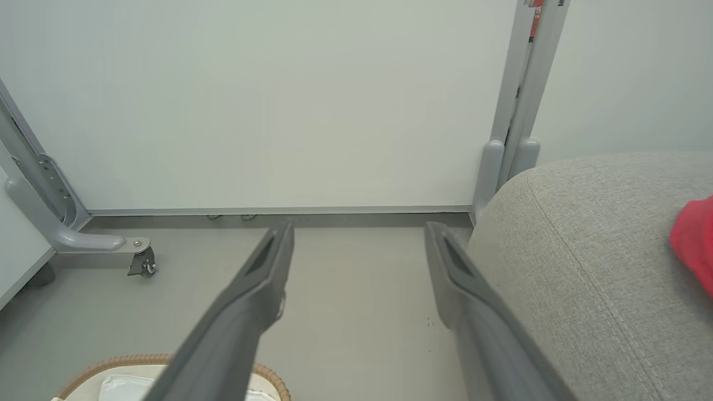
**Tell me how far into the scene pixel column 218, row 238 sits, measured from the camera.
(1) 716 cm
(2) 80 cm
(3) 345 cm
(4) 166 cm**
2

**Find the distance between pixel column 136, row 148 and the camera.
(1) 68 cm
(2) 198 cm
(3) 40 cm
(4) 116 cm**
1

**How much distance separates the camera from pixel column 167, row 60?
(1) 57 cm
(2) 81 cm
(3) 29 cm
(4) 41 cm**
1

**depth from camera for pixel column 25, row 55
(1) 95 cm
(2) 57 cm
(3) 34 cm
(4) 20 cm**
2

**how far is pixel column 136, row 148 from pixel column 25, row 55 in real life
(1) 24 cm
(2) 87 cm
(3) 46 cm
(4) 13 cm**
1

